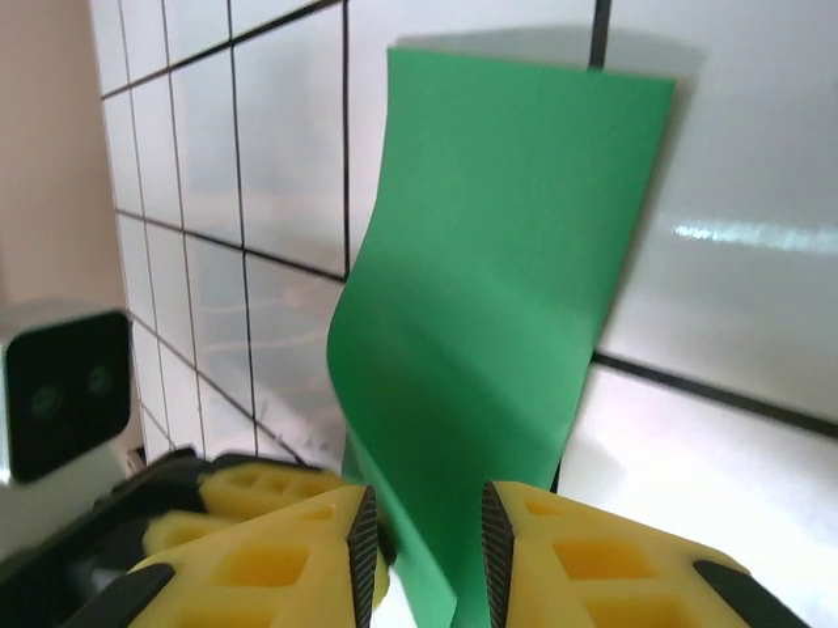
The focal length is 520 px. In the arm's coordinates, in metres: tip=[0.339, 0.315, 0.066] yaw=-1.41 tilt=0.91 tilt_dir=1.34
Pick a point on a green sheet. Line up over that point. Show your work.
Green sheet: at (516, 164)
Going straight down, the gripper lands at: (597, 432)
Gap right in the image ≈ -0.023 m
Gap up in the image ≈ 0.066 m
Image right, in the arm's axes = (cos(yaw), sin(yaw)) = (cos(-1.41), sin(-1.41)) = (0.160, -0.987)
Image up, in the arm's axes = (-sin(yaw), cos(yaw)) = (0.987, 0.160)
Move = gap right × image right + gap up × image up = -0.023 × (0.160, -0.987) + 0.066 × (0.987, 0.160) = (0.061, 0.033) m
New position = tip + move = (0.339, 0.315) + (0.061, 0.033) = (0.400, 0.348) m
Length of the move = √(0.061² + 0.033²) = 0.069 m
Lined up before moving (within 0.02 m)? 0.069 ≥ 0.02, so no
